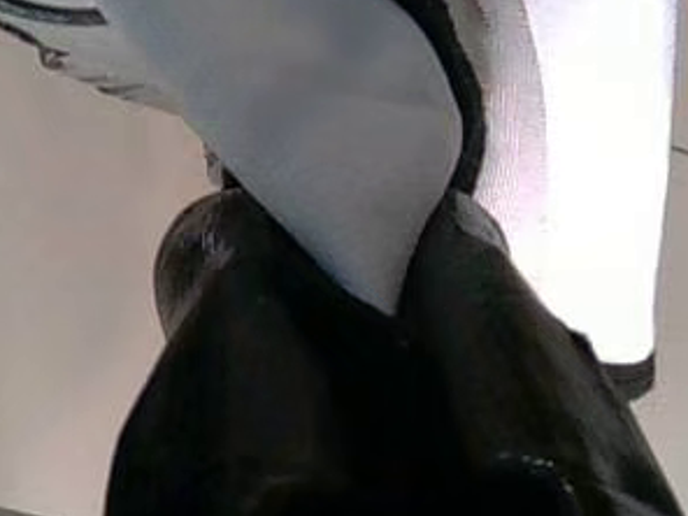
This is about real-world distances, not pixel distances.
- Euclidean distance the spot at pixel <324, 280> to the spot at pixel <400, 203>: 0.9 cm
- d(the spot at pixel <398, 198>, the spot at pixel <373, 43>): 1.3 cm
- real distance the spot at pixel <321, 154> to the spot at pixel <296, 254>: 0.8 cm
